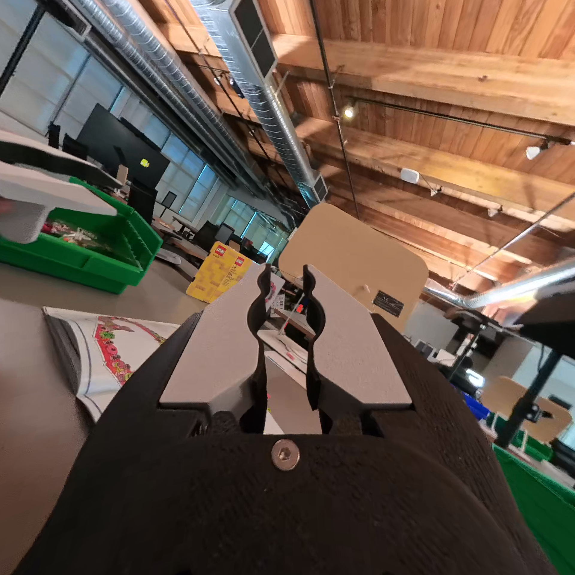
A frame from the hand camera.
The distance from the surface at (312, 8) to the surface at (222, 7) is 78.0 centimeters.
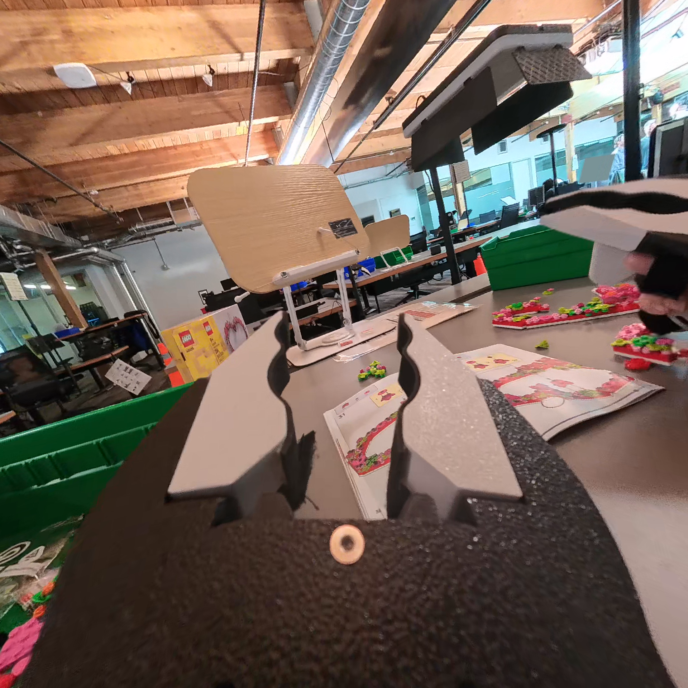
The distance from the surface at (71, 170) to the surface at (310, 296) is 412.7 centimeters.
